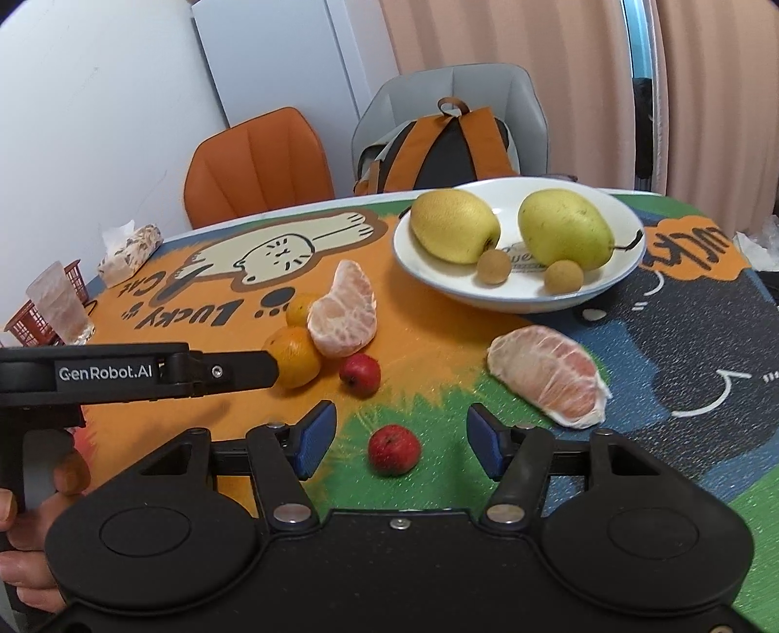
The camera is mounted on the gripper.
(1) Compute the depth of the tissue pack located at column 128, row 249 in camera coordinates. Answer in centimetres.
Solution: 53.5 centimetres
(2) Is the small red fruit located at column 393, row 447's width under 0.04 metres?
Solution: Yes
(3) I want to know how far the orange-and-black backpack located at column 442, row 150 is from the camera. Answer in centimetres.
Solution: 66.3 centimetres
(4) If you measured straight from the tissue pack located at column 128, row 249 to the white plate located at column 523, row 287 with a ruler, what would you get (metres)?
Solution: 0.673 metres
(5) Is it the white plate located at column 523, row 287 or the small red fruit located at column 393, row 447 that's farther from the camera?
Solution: The white plate
